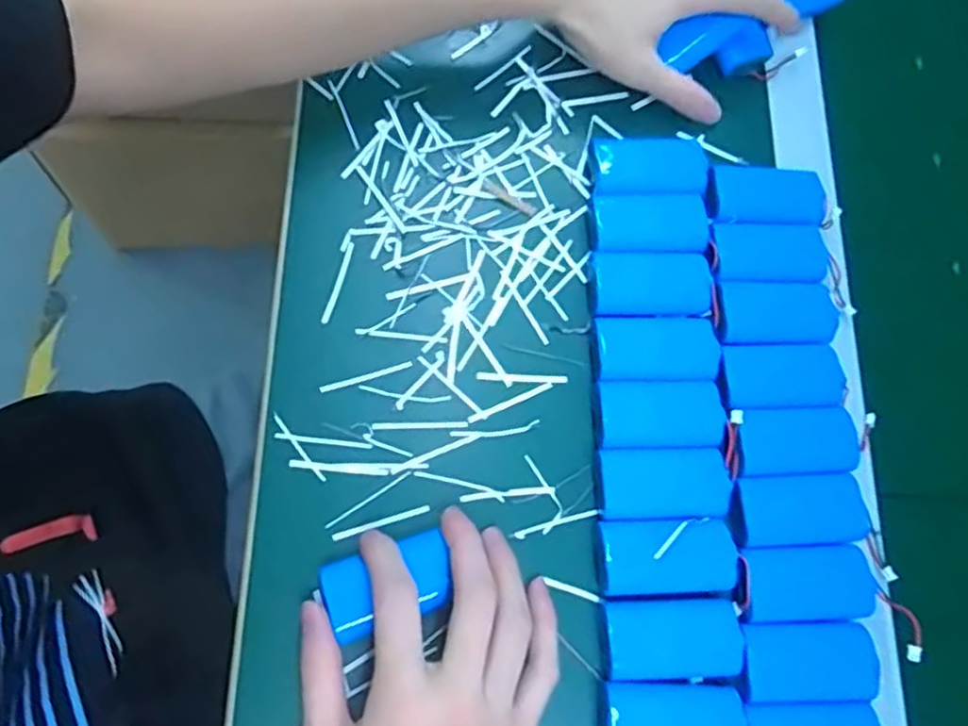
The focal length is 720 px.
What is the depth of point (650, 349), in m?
0.40
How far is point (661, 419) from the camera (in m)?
0.39
